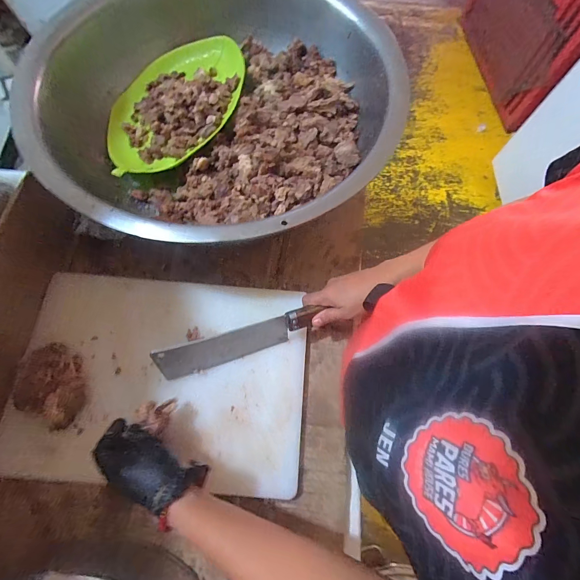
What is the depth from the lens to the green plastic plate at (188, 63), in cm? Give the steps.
Opposite edges: (111, 174), (239, 46)
Physical size parallel to the image plane: about 37.1 cm
Apparent size = sqrt((239 - 111)^2 + (174 - 46)^2) = 181 px
Focal length: about 320 px
Distance = focal length * physical size / apparent size = 320 * 37.1 / 181 = 65.6 cm
